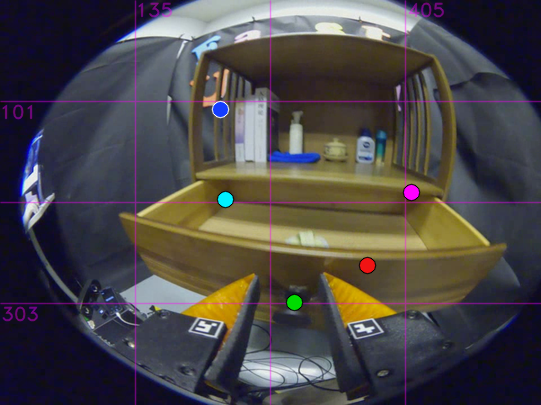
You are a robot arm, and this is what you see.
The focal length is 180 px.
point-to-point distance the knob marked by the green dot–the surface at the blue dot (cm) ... 54.9
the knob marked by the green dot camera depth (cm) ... 12.9
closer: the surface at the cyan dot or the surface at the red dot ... surface at the red dot
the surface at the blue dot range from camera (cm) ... 45.2
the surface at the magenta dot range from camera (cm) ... 26.1
